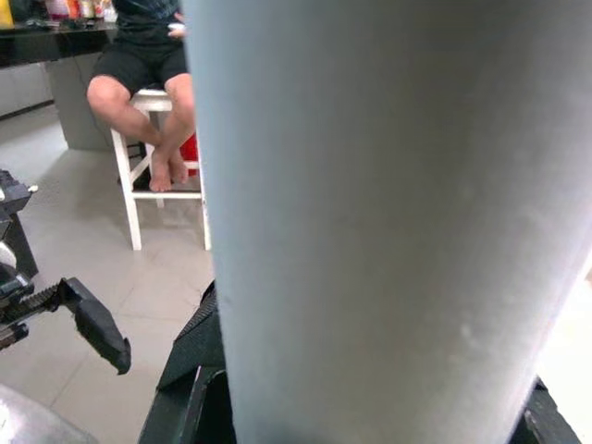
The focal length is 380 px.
camera to point (245, 287) distance pls
Roughly is fine.
Around 57 mm
Of point (302, 75) and point (112, 87), is the latter farther from the camera? Answer yes or no.
Yes
Tell me the distance between the camera and point (421, 323). Roughly is fine.
Around 51 mm
What distance is point (486, 70) from the camera at? Roughly is fine.
Around 42 mm
Give the depth of point (399, 88) relative to the camera. Roughly is fine.
Around 43 mm
How much is the distance from point (112, 87) to point (399, 88)? Roughly is fine.
Around 1279 mm
Less than 84 mm between the lens and point (233, 126)? Answer yes or no.
Yes
